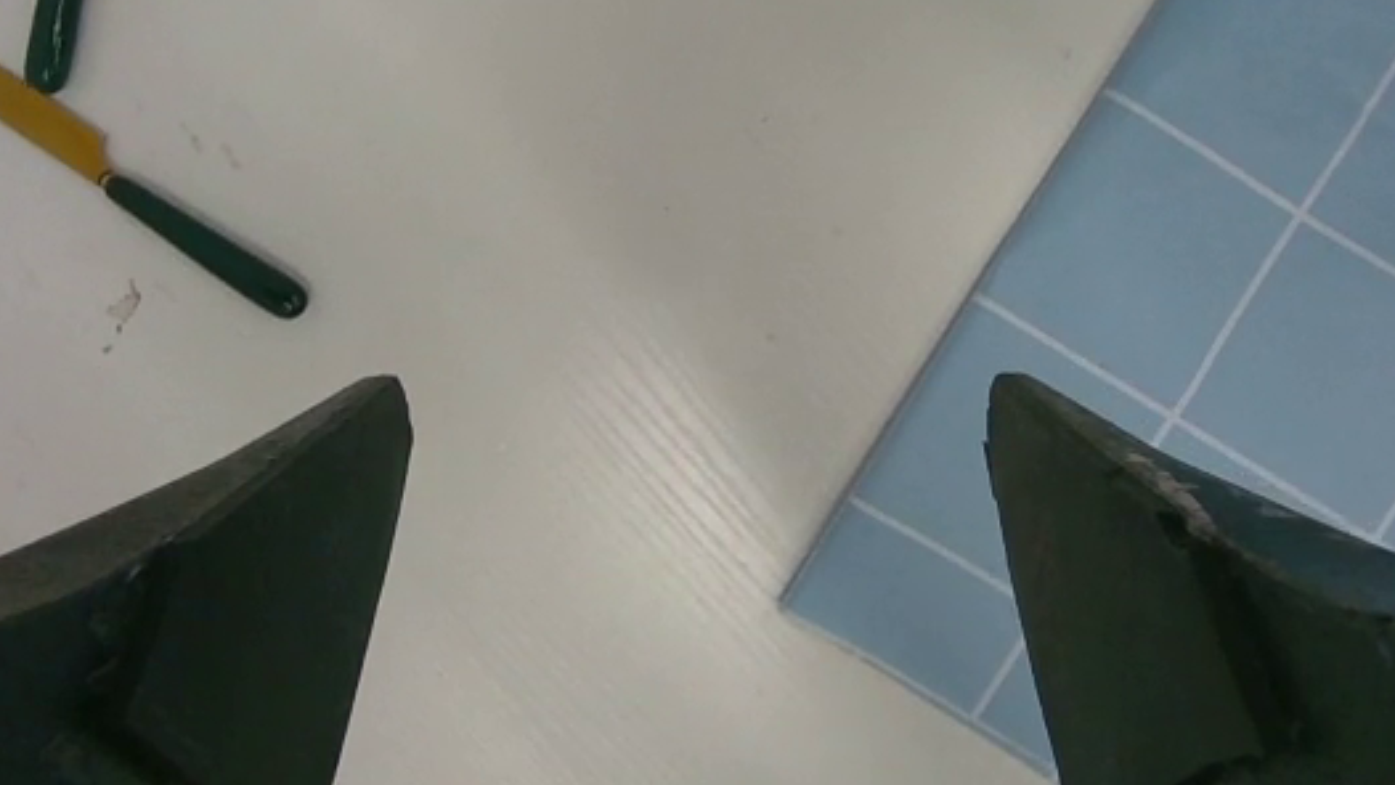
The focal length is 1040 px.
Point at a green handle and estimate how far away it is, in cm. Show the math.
Pixel: (271, 287)
Edge pixels: (105, 178), (301, 309)
Size in pixels = √((301 − 105)² + (309 − 178)²) = 236 px
True size ≈ 8.6 cm
Depth = focal length × true size ÷ size in pixels = 1040 × 8.6 ÷ 236 = 37.9 cm
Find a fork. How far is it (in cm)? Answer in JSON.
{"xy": [51, 59], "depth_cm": 36.4}
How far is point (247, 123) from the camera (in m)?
0.37
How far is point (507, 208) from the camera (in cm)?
36.6
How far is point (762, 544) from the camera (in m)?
0.37
